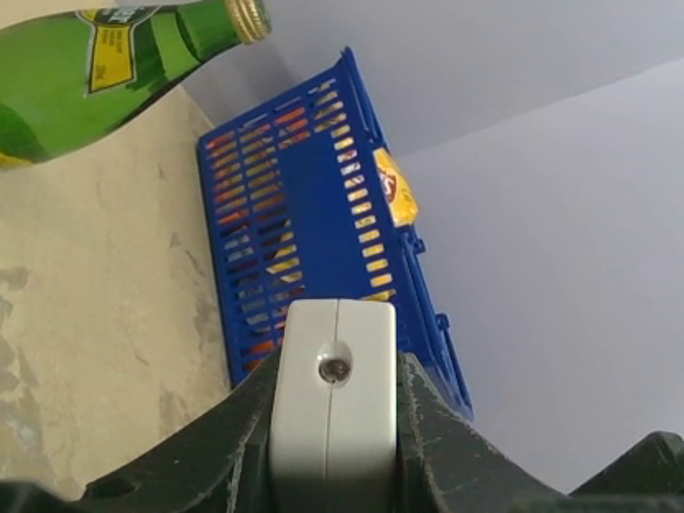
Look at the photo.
I wonder if the spot at pixel [281, 436] is further away from the camera than the spot at pixel [485, 119].
no
Depth to the spot at pixel [441, 382], please. (in millimetres) Leave out the unit.
572
The spot at pixel [180, 448] — depth? (in millimetres) Leave out the unit.
89
Can you measure the spot at pixel [433, 438] to the spot at pixel [485, 119]? (in millimetres) Leave out the unit.
943
The spot at pixel [433, 438] is how far from the camera? (in millimetres) Leave out the unit.
92
